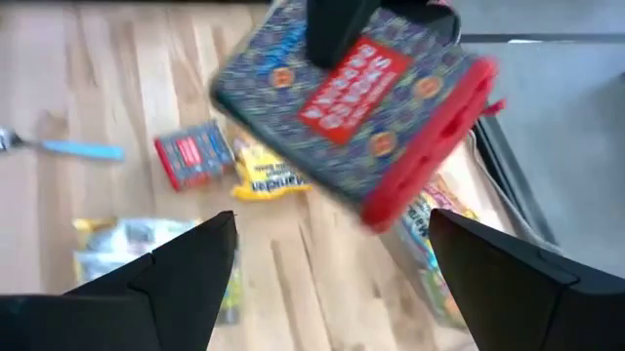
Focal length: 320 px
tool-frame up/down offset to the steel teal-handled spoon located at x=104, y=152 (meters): down by 0.059
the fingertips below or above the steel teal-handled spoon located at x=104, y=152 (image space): below
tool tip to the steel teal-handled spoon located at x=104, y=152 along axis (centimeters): 29.2
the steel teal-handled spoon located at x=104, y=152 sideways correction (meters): left by 0.275
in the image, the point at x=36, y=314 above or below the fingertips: below
